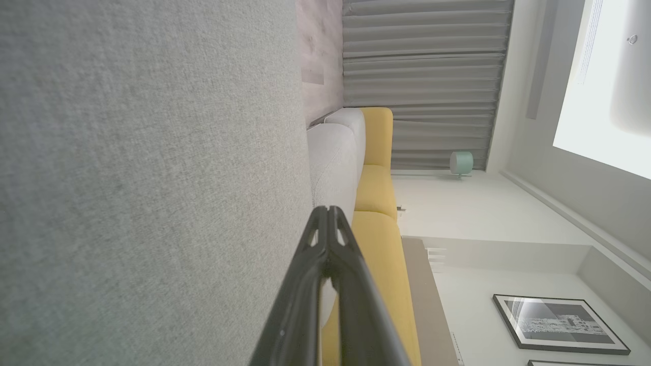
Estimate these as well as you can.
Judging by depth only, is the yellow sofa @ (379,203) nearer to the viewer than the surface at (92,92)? No
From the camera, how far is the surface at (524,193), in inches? The surface at (524,193) sits 111.2 inches from the camera.
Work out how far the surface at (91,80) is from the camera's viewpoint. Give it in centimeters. Looking through the camera, the surface at (91,80) is about 9.3 centimeters away.
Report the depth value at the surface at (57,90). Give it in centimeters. The range from the camera to the surface at (57,90) is 8.3 centimeters.
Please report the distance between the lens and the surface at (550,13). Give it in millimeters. The surface at (550,13) is at a depth of 2605 millimeters.
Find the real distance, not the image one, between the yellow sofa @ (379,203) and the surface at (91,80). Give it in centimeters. distance from the yellow sofa @ (379,203) to the surface at (91,80) is roughly 187.9 centimeters
